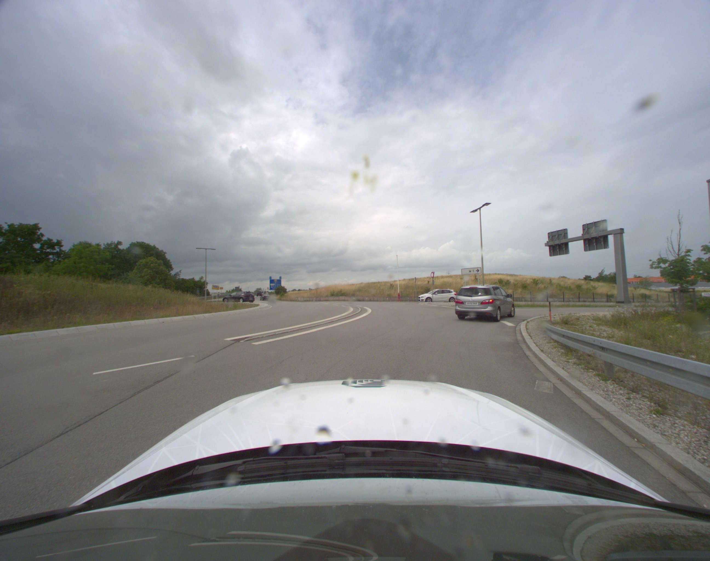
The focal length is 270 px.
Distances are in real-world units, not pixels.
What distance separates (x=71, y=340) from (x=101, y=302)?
9.21 m

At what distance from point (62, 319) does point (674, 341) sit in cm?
2269

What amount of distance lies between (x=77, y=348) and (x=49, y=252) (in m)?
62.3

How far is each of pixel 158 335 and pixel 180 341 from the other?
82.0 inches

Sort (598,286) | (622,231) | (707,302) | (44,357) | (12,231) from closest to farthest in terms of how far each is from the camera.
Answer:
1. (44,357)
2. (707,302)
3. (622,231)
4. (12,231)
5. (598,286)

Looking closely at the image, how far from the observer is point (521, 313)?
15528mm

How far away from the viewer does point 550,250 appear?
108 feet

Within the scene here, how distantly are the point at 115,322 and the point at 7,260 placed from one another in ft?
179

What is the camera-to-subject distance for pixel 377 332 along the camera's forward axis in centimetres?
873

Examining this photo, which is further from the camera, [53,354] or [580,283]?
[580,283]

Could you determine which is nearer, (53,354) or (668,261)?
(53,354)

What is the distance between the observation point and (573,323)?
1103cm

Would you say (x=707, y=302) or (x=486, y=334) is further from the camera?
(x=707, y=302)

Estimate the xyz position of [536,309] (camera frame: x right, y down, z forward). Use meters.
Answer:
(12.97, 2.24, 19.55)

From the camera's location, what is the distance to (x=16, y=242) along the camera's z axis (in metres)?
43.6

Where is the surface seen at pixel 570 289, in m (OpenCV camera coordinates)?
(39.80, 2.07, 50.12)

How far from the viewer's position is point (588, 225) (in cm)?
2897

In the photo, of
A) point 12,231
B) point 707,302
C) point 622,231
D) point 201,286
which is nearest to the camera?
point 707,302

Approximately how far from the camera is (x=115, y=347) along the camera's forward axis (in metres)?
7.11

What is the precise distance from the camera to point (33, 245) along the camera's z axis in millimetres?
45647

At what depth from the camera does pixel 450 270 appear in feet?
69.9

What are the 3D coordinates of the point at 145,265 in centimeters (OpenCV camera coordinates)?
(-3897, -245, 4828)

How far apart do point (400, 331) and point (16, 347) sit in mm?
11071
